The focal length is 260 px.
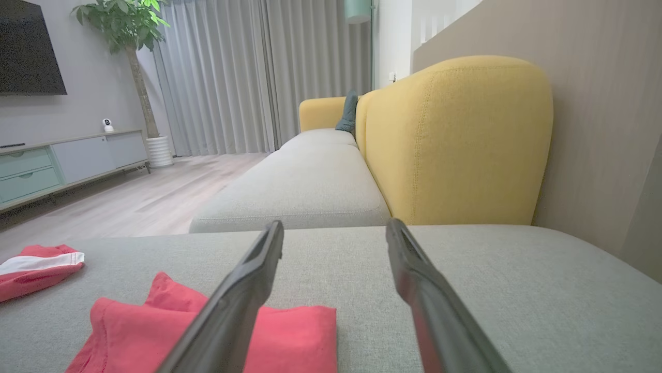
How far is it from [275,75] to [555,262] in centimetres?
384.2

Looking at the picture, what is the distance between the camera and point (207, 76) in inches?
138.77

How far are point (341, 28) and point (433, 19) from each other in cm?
217.6

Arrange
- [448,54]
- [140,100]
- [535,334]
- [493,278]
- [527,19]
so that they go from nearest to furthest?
1. [535,334]
2. [493,278]
3. [527,19]
4. [448,54]
5. [140,100]

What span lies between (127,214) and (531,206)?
2.148m

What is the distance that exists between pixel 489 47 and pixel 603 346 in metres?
0.884

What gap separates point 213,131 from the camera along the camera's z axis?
148.30 inches

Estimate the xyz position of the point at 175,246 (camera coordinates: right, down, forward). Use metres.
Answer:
(-0.275, 0.070, 0.446)

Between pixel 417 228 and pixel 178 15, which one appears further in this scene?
pixel 178 15

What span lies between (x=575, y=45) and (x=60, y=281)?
993 mm

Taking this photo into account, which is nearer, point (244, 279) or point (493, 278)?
point (244, 279)

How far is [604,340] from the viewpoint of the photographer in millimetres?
224

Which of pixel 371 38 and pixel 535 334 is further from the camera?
pixel 371 38

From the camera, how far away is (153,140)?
10.028 feet

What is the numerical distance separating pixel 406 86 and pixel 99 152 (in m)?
2.816

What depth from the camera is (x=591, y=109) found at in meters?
0.456

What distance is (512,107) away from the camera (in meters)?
0.494

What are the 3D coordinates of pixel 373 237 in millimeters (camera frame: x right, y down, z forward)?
(72, 52, 435)

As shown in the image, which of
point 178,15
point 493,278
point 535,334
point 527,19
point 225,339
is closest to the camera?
point 225,339

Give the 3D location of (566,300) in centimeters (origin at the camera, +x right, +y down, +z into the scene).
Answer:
(26.4, 10.4, 27.4)

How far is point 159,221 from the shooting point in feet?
5.085

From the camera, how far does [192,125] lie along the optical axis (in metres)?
3.746

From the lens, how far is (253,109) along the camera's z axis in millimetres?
3647
